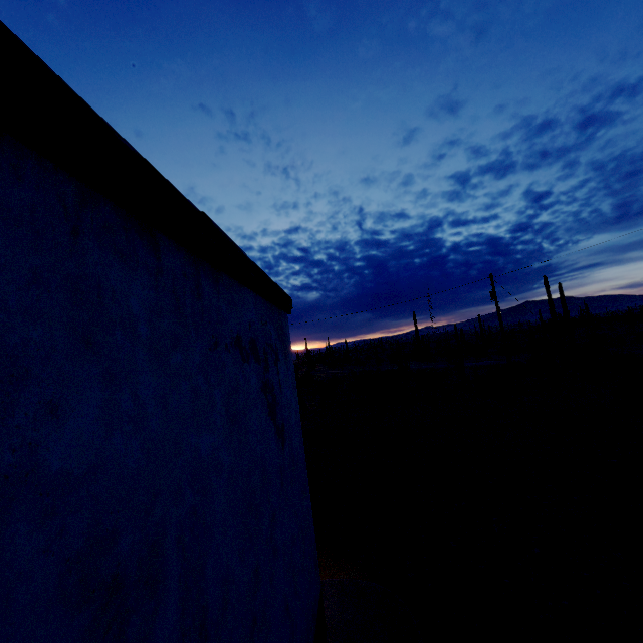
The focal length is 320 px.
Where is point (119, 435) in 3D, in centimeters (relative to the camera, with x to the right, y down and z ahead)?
(-77, 43, 122)

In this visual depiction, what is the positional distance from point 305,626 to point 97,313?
411 cm

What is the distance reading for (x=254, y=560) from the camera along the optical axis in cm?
236

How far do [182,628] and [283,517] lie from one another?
6.40ft

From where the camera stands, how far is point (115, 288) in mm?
1318

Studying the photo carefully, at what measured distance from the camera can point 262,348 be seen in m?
3.40

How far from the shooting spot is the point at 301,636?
3.29m

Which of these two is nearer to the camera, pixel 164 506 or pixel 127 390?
pixel 127 390

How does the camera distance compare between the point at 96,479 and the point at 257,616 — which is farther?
the point at 257,616

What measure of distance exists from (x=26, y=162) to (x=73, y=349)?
0.60m

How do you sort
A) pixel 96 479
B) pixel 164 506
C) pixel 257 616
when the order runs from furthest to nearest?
pixel 257 616 > pixel 164 506 > pixel 96 479

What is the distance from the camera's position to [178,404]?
166 cm

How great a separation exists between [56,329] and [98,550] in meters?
0.74

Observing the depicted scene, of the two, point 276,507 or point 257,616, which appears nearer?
point 257,616

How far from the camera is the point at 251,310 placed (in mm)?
3191

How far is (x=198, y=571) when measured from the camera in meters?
1.62

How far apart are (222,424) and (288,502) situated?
1.94 metres

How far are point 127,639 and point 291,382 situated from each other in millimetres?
3567

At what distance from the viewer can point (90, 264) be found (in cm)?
121

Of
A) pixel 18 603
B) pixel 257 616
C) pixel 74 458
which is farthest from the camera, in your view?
pixel 257 616

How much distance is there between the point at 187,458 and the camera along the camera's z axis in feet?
5.47

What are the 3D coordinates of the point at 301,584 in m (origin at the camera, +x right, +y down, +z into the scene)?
(-0.22, 2.94, 3.59)

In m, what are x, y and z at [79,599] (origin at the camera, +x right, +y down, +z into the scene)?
(-0.73, 0.84, 0.97)
